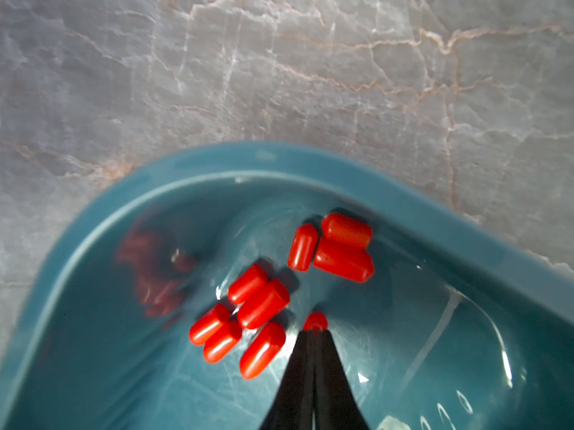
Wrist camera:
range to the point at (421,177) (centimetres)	9.4
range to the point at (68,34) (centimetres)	11.2
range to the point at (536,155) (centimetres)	8.6
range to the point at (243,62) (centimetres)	10.1
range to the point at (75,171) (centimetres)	12.1
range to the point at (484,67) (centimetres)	8.5
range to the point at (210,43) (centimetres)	10.2
